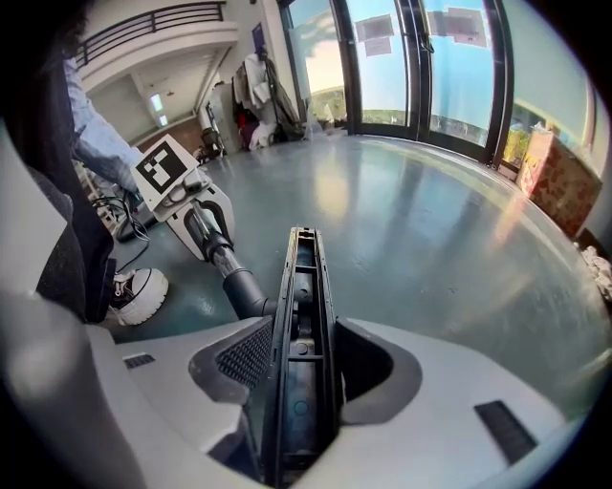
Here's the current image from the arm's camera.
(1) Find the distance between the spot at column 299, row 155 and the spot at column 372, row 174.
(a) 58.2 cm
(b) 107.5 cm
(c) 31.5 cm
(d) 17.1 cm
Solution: a
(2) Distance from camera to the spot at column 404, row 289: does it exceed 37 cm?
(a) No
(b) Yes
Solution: a
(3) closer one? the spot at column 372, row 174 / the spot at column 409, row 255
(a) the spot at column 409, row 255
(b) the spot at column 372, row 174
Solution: a
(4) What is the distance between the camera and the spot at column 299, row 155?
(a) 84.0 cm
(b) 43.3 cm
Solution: a
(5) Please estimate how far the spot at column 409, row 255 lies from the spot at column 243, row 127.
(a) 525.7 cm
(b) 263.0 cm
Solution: b
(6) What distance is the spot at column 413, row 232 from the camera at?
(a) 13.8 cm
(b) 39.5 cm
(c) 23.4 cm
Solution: c
